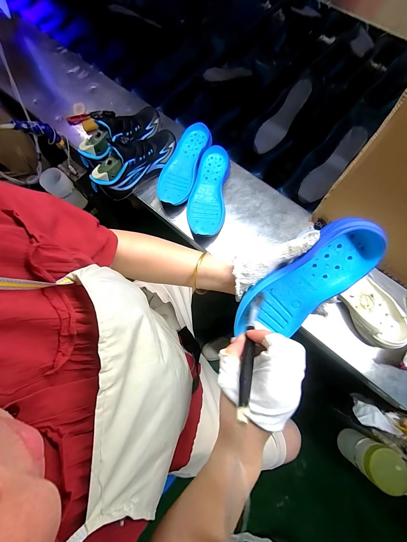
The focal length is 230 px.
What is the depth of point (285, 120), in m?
0.628
